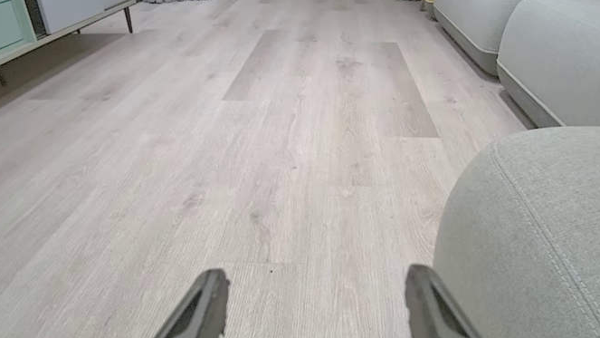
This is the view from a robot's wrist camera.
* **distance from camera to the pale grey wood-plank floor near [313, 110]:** 64.9 inches
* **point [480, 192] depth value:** 19.5 inches
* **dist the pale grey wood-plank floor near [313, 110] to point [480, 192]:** 46.6 inches
